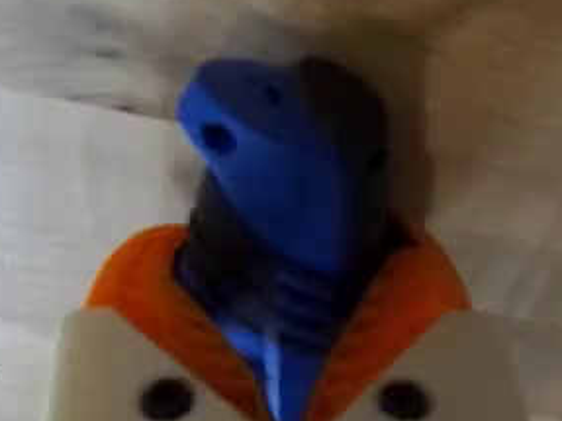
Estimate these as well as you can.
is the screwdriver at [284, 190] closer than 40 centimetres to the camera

Yes

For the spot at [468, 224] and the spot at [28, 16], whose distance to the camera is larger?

The spot at [468, 224].

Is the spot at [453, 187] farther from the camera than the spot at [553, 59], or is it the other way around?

The spot at [453, 187].

